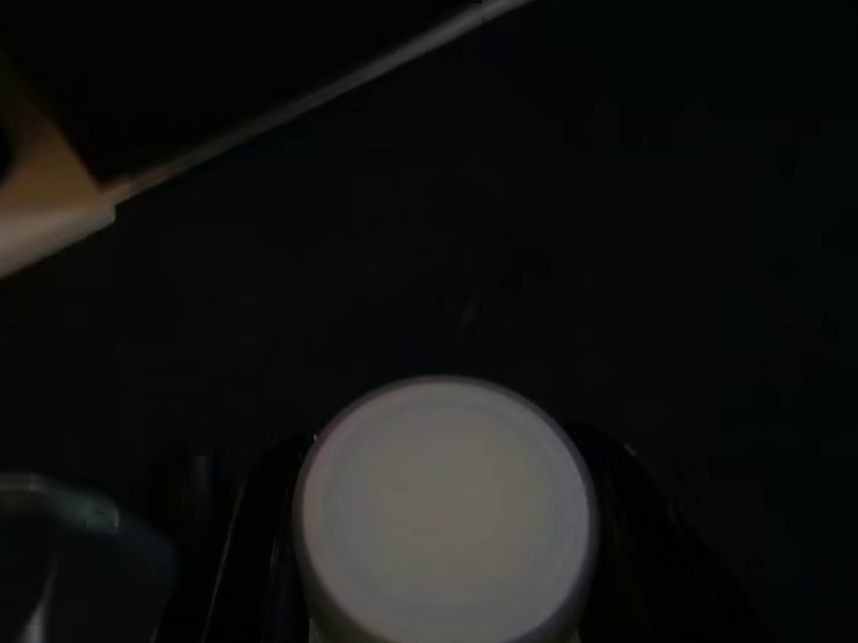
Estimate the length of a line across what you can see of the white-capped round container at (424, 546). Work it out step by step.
Physical size ≈ 3.1 cm
Edges: (295, 546), (595, 546)
Size in the image = 595 - 295 = 300 px
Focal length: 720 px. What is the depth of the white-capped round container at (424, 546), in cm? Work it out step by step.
Distance from the camera = focal length · physical size / size in the image = 720 · 3.1 / 300 = 7.4 cm
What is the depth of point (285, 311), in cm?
67.9
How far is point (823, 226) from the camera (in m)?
0.820
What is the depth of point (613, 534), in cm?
7.6
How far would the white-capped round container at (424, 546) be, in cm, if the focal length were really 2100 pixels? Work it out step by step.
Distance from the camera = focal length · physical size / size in the image = 2100 · 3.1 / 300 = 21.7 cm
